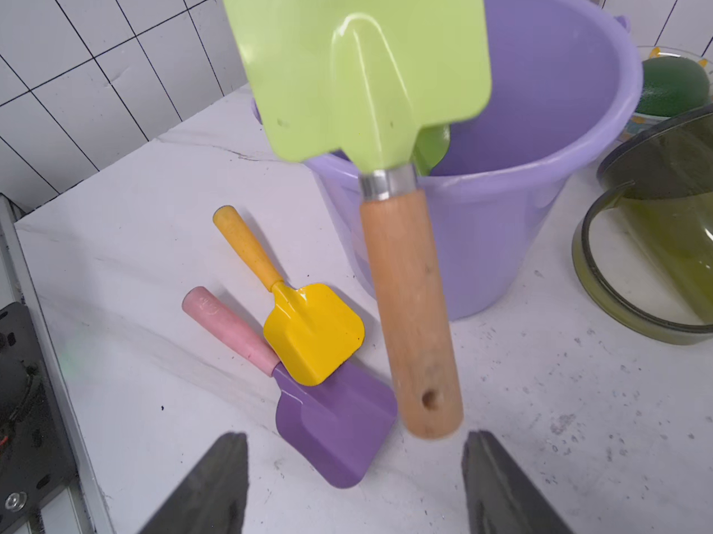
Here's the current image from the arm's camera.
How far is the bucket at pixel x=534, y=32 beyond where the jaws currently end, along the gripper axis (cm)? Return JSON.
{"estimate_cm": 24.7}
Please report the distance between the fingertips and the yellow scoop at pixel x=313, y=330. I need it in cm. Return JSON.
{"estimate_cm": 23.3}
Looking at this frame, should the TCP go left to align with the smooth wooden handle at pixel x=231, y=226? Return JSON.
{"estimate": true}
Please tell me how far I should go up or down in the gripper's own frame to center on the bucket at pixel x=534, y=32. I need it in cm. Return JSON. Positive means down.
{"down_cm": -9.0}
